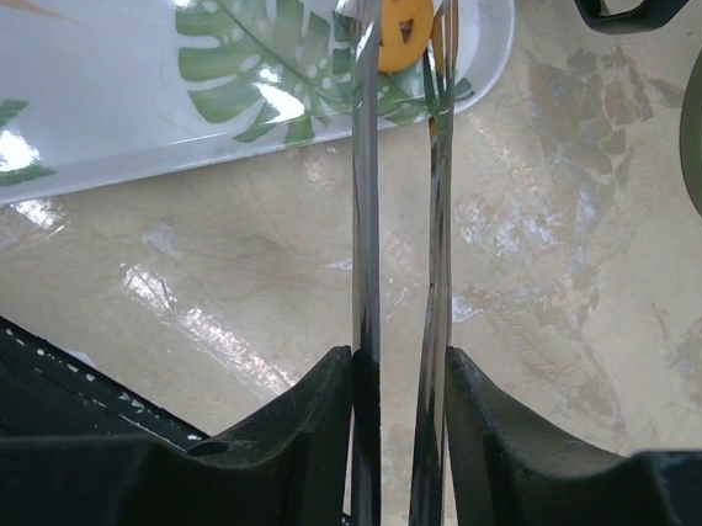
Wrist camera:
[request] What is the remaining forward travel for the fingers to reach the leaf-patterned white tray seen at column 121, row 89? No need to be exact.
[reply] 11 centimeters or so.
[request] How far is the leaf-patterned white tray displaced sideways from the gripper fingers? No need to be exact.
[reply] Probably 12 centimeters left.
